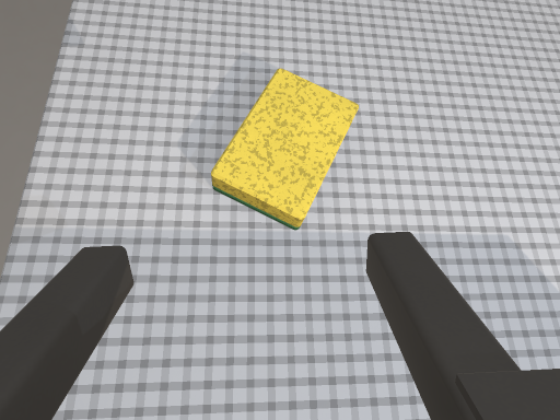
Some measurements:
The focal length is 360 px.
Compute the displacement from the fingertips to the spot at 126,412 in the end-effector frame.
Head 80 mm to the left, 137 mm down and 57 mm forward.
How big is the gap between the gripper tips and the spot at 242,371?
Distance is 150 mm.
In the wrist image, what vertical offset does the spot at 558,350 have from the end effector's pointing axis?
Jog 137 mm down.
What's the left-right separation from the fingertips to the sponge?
From here, 17 mm to the right.
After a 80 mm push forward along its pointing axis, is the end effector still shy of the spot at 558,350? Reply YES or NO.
YES
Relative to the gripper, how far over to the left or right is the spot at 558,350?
It's 212 mm to the right.
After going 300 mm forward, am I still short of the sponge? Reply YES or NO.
NO
